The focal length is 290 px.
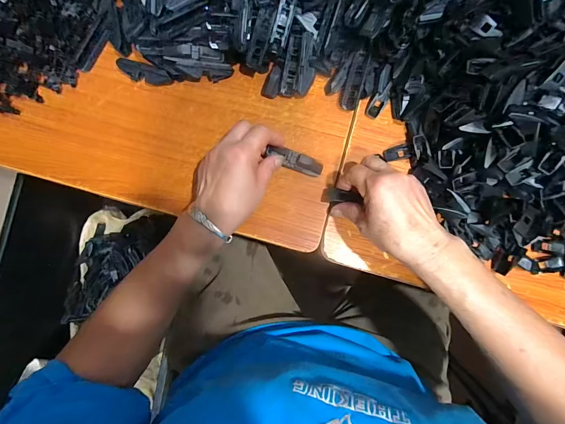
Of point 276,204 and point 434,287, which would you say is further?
point 276,204

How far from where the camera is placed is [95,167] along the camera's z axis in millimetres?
378

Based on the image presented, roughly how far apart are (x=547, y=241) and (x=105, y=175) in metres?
0.567

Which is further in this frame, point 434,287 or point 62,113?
point 62,113

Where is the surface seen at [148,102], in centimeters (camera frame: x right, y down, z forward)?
(-17.9, -14.7, 39.3)

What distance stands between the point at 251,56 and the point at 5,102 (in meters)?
0.331

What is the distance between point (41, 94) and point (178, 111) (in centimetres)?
18.8

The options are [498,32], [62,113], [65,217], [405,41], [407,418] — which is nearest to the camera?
[407,418]

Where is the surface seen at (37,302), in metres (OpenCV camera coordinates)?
(-0.656, 0.243, 0.788)

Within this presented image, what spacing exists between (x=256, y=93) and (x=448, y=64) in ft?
0.769

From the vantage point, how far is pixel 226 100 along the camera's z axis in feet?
1.299

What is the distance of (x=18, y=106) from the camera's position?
1.282 ft

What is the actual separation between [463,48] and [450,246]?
8.88 inches

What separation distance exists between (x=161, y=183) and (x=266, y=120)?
0.523ft

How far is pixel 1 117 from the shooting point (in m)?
0.386

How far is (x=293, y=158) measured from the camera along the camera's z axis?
1.201 ft

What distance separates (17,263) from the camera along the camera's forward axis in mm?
709

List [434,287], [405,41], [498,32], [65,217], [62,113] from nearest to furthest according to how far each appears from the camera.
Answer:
[434,287] < [498,32] < [405,41] < [62,113] < [65,217]

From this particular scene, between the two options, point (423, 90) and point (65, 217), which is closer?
point (423, 90)

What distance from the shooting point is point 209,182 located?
306mm

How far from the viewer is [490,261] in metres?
0.371

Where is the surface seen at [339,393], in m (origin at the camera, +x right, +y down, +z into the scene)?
(0.048, 0.153, 0.249)

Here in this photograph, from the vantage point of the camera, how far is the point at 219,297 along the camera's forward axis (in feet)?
1.431
